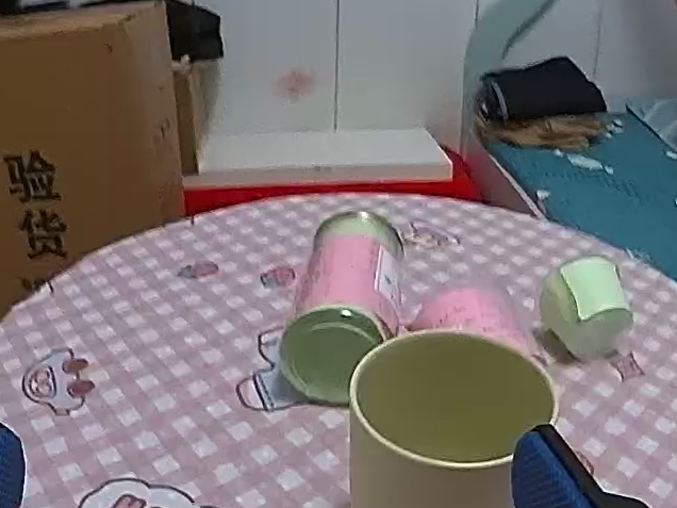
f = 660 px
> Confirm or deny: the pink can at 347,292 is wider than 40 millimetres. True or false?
True.
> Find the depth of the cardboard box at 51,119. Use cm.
111.1 centimetres.
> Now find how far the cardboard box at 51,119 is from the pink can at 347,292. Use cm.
89.4 centimetres.
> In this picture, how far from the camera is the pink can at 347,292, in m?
0.372 metres.
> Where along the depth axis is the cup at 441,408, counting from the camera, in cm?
27.2 centimetres.
